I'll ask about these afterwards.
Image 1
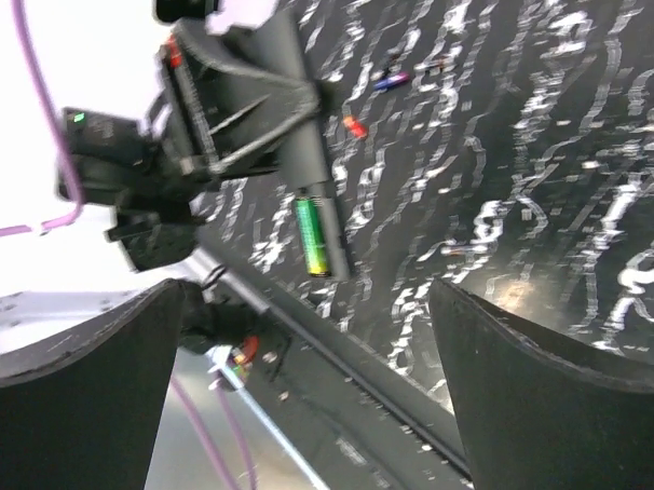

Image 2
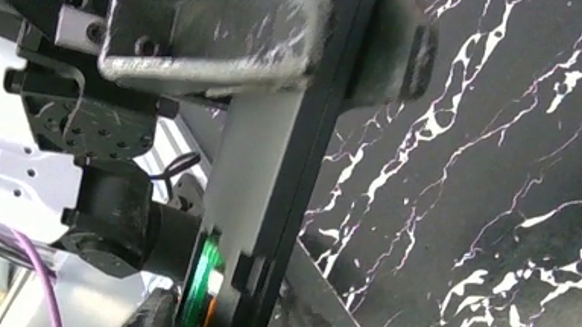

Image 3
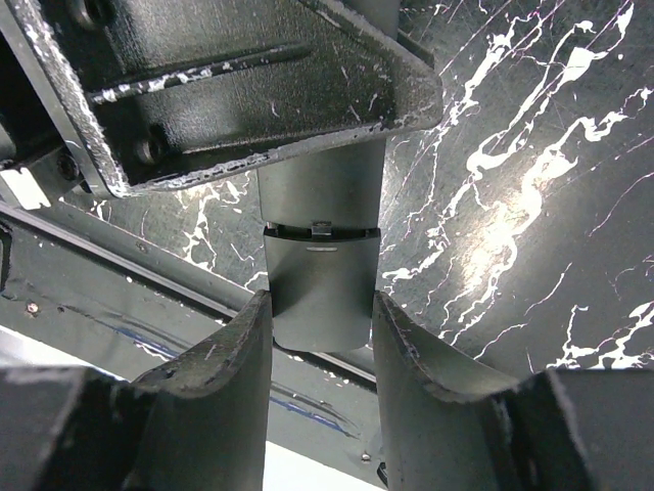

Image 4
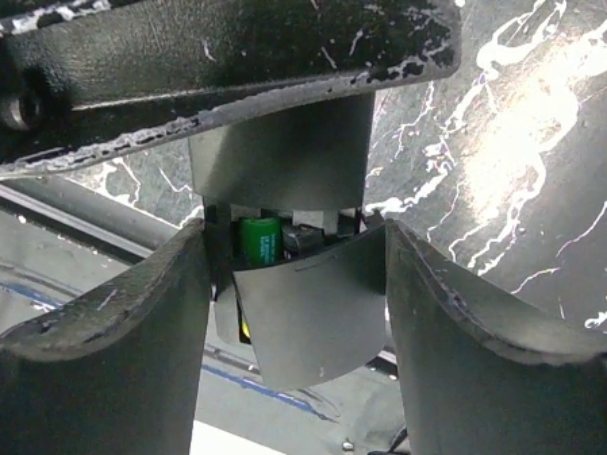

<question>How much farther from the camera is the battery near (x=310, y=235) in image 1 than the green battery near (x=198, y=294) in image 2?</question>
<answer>0.103 m</answer>
